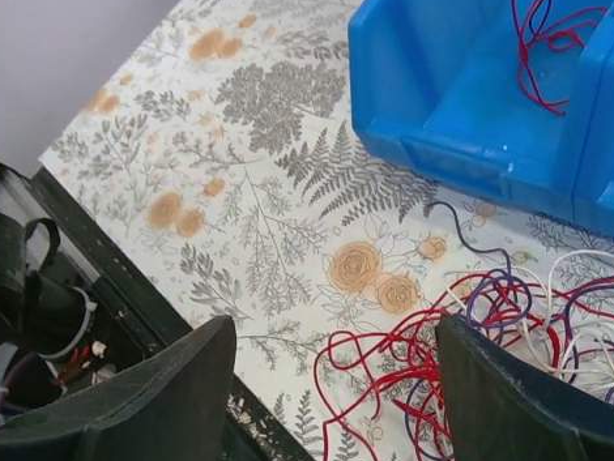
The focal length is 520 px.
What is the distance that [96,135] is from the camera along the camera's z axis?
24.37 inches

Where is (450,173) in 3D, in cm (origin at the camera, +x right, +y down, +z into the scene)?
(9.1, -3.7, 32.5)

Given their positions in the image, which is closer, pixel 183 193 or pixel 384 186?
pixel 384 186

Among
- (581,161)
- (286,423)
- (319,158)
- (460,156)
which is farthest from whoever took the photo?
(319,158)

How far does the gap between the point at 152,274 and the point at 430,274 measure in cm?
25.1

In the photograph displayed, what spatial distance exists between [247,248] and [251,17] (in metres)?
0.300

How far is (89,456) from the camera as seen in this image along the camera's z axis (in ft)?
0.211

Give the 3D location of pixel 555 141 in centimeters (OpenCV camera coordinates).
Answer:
(16.6, -5.9, 33.5)

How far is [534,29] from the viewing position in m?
0.389

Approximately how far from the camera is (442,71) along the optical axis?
15.13 inches

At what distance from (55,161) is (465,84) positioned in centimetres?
48.4

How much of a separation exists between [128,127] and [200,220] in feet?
0.647

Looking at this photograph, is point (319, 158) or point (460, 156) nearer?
point (460, 156)

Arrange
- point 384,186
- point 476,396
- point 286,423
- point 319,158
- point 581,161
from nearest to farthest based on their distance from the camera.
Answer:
point 476,396
point 581,161
point 286,423
point 384,186
point 319,158

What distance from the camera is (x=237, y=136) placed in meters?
0.497

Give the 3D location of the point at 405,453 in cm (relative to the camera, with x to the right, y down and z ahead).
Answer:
(5.7, 13.0, 28.7)

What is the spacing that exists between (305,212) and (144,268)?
6.37 inches

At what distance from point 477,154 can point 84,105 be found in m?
0.593

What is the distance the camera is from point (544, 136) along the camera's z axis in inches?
13.46

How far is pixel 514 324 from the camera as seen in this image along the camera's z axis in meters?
0.291

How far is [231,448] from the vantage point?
34.6 cm

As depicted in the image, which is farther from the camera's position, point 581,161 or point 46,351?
point 46,351

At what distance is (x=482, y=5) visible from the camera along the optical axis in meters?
0.396
